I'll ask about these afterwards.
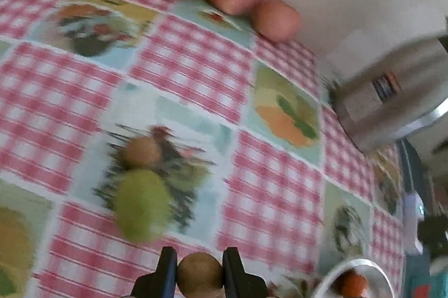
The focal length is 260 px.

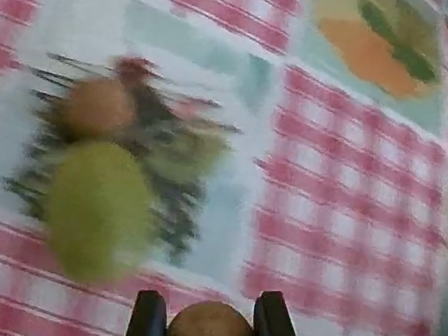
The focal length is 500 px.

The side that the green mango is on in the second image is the left.
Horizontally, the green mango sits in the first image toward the left.
